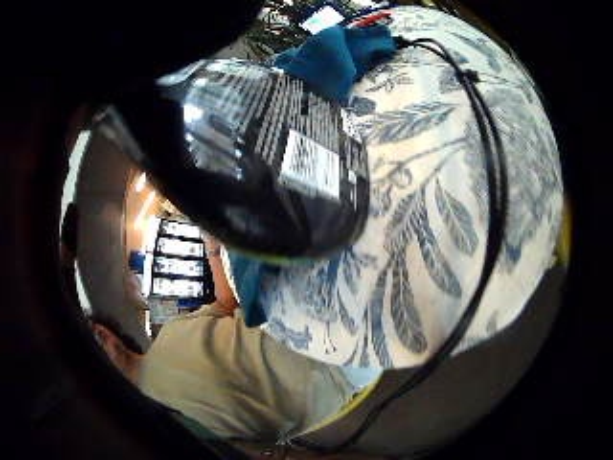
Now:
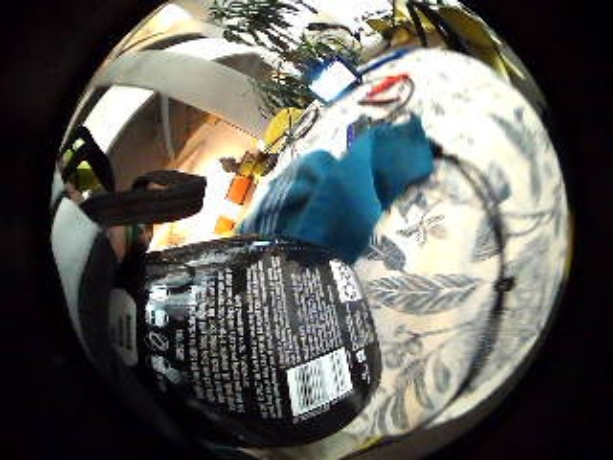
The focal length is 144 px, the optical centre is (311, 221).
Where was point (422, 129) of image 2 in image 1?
[391, 35]
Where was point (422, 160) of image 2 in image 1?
[389, 48]
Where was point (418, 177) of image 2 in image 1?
[385, 57]
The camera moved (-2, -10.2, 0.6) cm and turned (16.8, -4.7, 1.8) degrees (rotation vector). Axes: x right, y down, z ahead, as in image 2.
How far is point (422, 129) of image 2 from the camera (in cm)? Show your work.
Match in image 1: (391, 35)
Lens distortion: too large to triangulate
Estimated depth: about 10.8 cm
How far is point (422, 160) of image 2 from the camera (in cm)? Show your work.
Match in image 1: (389, 48)
Lens distortion: too large to triangulate
Estimated depth: about 10.8 cm
